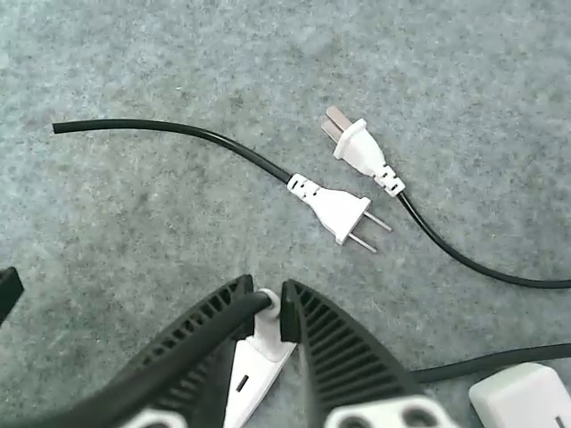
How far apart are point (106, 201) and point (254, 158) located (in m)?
0.08

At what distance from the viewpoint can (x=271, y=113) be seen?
0.724 feet

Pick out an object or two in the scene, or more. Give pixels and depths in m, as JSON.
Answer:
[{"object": "short-corded plug", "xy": [343, 214], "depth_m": 0.188}]

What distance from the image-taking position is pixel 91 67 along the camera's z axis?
23.5 cm

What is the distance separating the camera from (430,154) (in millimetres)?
210

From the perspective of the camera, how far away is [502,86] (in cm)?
22.1

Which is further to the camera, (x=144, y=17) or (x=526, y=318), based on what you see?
(x=144, y=17)

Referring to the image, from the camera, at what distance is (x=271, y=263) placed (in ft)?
0.64

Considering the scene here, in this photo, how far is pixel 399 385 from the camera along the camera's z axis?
82 millimetres

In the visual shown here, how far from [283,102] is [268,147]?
29mm

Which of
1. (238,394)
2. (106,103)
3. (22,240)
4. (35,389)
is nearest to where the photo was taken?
(238,394)

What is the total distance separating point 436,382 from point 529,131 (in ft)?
0.45

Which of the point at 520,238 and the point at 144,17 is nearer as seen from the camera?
the point at 520,238

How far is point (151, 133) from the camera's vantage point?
0.22m

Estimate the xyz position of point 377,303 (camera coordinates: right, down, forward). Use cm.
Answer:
(3.9, 4.2, 18.8)

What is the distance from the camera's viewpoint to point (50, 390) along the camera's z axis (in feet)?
0.59

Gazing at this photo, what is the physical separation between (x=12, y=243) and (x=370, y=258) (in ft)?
0.59

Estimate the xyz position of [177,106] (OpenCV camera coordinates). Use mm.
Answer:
(-65, -60, 224)
